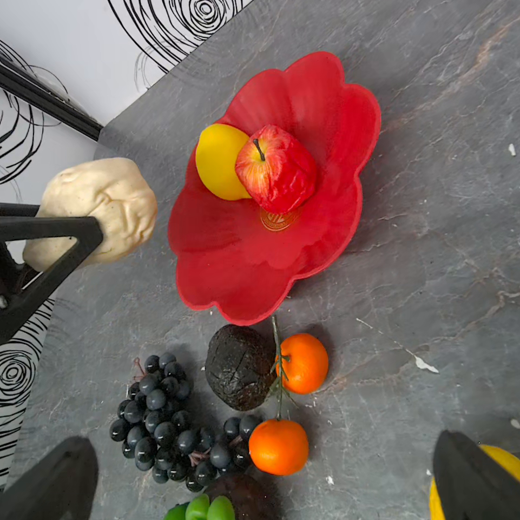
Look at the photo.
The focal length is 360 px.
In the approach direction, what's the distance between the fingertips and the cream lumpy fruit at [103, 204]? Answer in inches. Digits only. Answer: 6.2
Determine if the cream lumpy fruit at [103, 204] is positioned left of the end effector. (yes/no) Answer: Yes.
